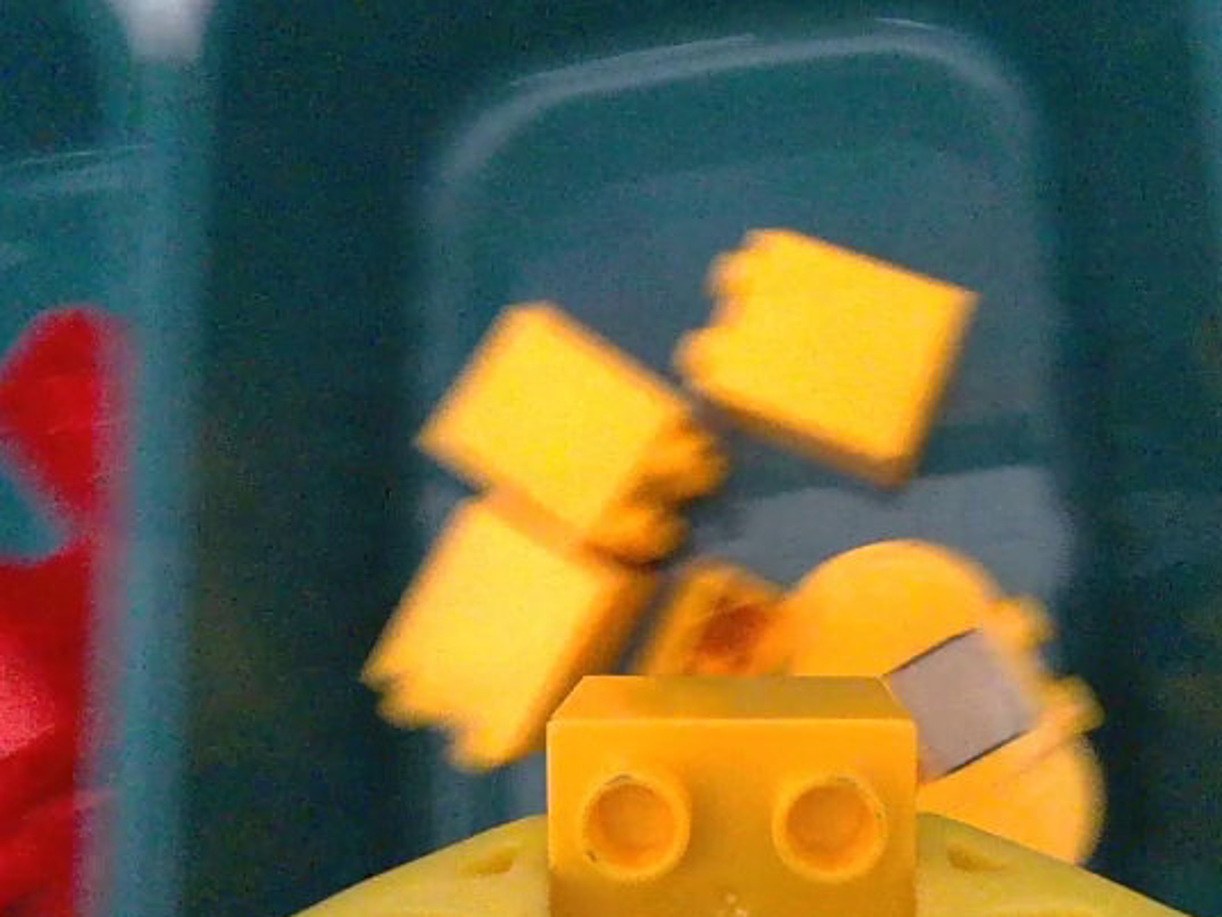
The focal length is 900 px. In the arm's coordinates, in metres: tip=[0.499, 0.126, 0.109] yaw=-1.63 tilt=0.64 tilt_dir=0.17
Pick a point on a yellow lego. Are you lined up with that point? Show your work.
Yellow lego: pixel (733, 858)
Going straight down, the gripper lands at: (731, 868)
Error right in the picture ≈ 0.005 m
Error up in the picture ≈ 0.007 m
Picture right, in the arm's axes = (cos(yaw), sin(yaw)) = (cos(-1.63), sin(-1.63)) = (-0.059, -0.998)
Picture up, in the arm's axes = (-sin(yaw), cos(yaw)) = (0.998, -0.059)
Move = error right × picture right + error up × picture up = 0.005 × (-0.059, -0.998) + 0.007 × (0.998, -0.059) = (0.007, -0.005) m
Target = tip + move = (0.499, 0.126) + (0.007, -0.005) = (0.506, 0.121) m
Length of the move = √(0.007² + (-0.005)²) = 0.009 m
Lined up (within 0.02 m)? 0.009 < 0.02, so yes
